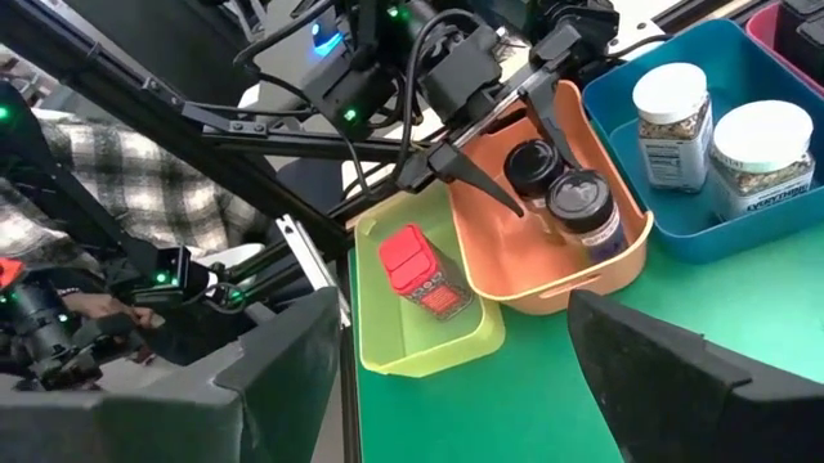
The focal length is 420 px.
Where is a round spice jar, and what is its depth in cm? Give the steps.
Location: (580, 198)
Edge pixels: (560, 229), (615, 201)
Apparent size = √((615 - 560)² + (229 - 201)²) = 62 px
Physical size ≈ 4.1 cm
Depth = focal length · physical size / apparent size = 420 · 4.1 / 62 = 27.8 cm
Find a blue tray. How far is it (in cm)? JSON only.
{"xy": [748, 77], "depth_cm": 34.8}
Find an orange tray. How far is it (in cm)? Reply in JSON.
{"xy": [524, 270], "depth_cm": 40.9}
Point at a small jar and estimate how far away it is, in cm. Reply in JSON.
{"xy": [671, 97], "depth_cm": 29.2}
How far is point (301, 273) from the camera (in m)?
0.589
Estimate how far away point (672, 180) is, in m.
0.352
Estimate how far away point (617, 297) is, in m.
0.352
